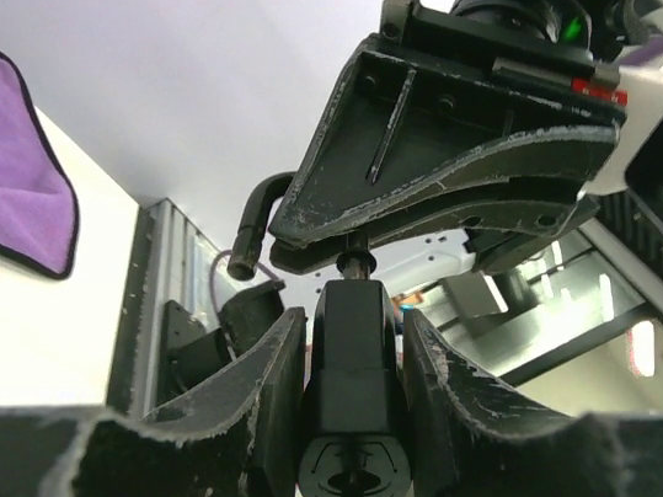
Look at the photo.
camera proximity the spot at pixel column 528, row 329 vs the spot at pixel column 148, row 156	the spot at pixel column 148, row 156
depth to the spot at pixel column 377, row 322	12.4 cm
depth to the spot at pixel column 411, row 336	11.3 cm
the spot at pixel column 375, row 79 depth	18.1 cm
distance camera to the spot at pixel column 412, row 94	17.9 cm
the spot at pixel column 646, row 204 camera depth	19.0 cm
